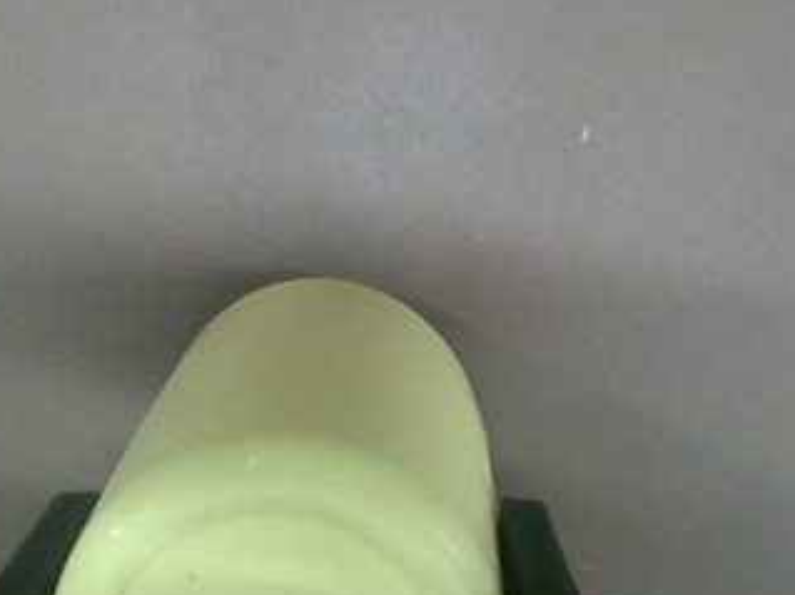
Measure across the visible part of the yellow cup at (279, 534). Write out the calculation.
Physical size ~ 5.0 cm
Opposite edges: (83, 534), (492, 534)
Apparent size = 492 - 83 = 409 px
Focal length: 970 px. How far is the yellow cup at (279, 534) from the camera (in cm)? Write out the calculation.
Distance = focal length * physical size / apparent size = 970 * 5.0 / 409 = 11.9 cm
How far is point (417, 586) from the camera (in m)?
0.110
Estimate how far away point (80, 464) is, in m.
0.202
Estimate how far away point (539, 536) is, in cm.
13.9
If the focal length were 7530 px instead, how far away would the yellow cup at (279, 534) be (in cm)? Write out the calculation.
Distance = focal length * physical size / apparent size = 7530 * 5.0 / 409 = 92.1 cm
